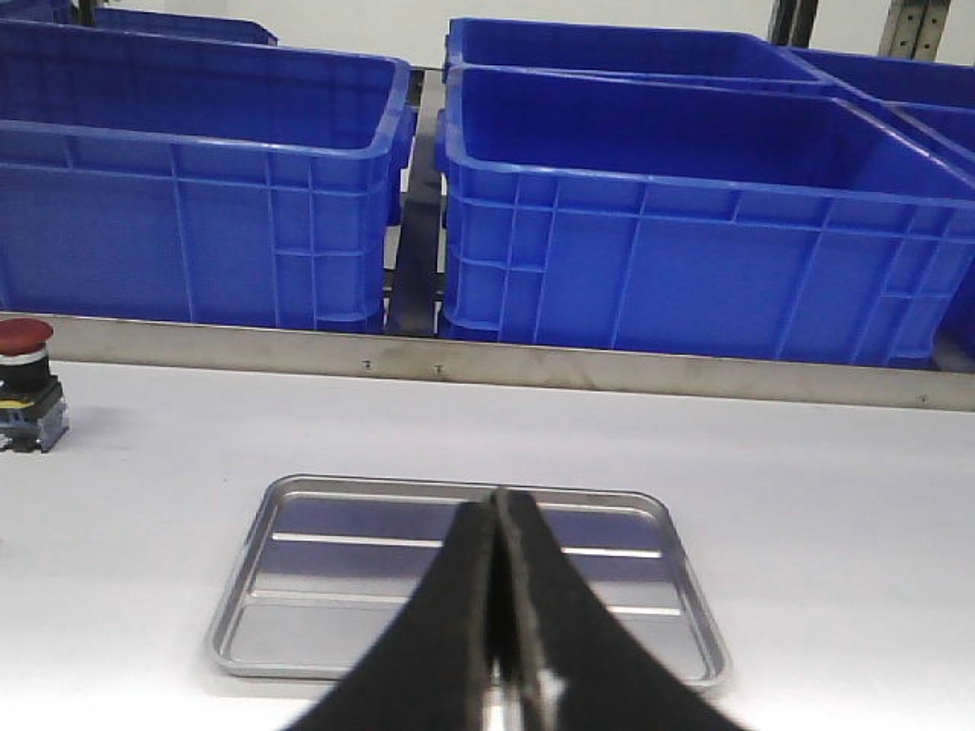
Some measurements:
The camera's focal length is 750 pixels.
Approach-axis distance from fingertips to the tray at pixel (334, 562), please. Approximately 23.3 cm.
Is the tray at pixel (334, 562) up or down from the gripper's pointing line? Down.
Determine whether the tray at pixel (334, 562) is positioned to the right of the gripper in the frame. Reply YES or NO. NO
